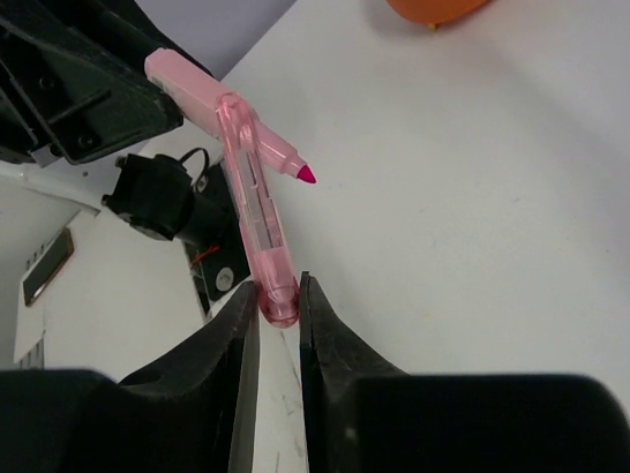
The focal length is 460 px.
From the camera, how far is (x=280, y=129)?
589 mm

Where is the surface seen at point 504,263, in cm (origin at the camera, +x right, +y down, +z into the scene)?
(15.0, 2.1, 36.6)

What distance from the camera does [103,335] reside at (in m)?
0.678

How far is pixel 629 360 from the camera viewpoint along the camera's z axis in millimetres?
300

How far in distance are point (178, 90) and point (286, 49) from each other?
0.519m

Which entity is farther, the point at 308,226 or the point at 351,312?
the point at 308,226

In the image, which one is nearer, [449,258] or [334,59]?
[449,258]

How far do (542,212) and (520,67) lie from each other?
5.63 inches

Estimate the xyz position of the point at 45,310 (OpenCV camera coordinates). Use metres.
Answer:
(-0.497, 0.137, 0.818)

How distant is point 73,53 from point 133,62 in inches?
0.95

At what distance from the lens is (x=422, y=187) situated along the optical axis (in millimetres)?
434

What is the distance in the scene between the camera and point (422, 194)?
43.1cm

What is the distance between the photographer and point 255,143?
0.152m

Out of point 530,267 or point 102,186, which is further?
point 102,186

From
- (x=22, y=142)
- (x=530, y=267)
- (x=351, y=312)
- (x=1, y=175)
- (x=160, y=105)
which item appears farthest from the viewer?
(x=1, y=175)

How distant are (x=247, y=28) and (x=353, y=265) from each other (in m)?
0.451

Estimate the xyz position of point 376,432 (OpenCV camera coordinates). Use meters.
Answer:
(0.004, 0.014, 0.032)

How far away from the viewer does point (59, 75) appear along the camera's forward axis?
20.3 cm

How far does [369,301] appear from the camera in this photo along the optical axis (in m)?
0.429

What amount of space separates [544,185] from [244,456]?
1.143 feet

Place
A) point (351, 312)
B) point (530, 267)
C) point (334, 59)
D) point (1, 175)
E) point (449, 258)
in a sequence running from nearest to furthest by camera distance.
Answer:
point (530, 267) < point (449, 258) < point (351, 312) < point (1, 175) < point (334, 59)

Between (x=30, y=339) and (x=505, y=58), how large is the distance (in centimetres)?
86.8

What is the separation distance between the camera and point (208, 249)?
577 millimetres
